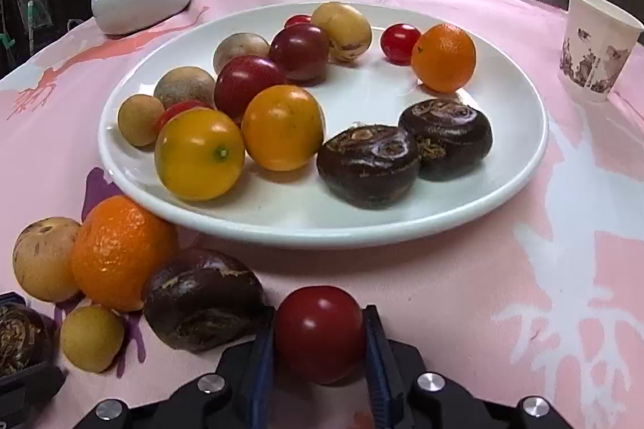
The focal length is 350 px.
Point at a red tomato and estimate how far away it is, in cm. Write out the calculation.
Location: (320, 333)
Edge pixels: (274, 335), (364, 335)
Apparent span = 364 - 274 = 90 px
Actual span ~ 2.8 cm
Distance from the camera = focal length * actual span / apparent span = 350 * 2.8 / 90 = 10.9 cm
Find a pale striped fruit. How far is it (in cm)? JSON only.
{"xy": [46, 259], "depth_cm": 11.3}
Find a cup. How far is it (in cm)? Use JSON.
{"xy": [597, 47], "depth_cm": 18.1}
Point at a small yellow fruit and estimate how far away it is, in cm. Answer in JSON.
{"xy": [91, 338], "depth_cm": 10.5}
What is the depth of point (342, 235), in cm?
10.5
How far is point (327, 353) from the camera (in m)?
0.10
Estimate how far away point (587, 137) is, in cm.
18.6
